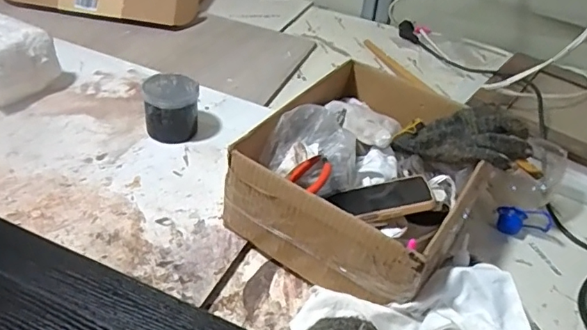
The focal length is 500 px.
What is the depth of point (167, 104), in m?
0.72
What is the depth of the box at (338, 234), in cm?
66.4
